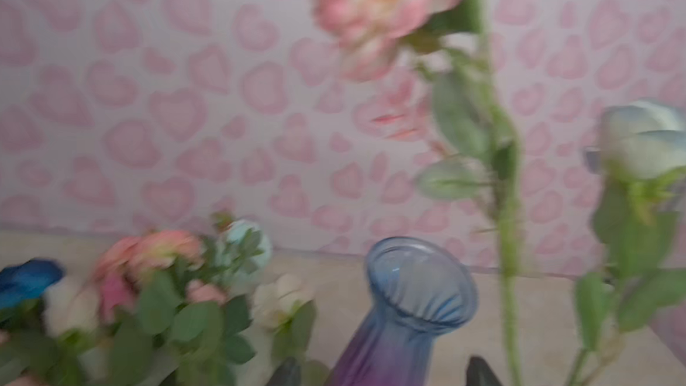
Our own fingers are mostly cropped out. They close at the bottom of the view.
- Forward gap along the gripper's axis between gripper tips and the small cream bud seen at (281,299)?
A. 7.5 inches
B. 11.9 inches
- B
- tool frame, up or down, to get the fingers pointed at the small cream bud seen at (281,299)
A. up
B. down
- B
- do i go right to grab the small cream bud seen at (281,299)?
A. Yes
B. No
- B
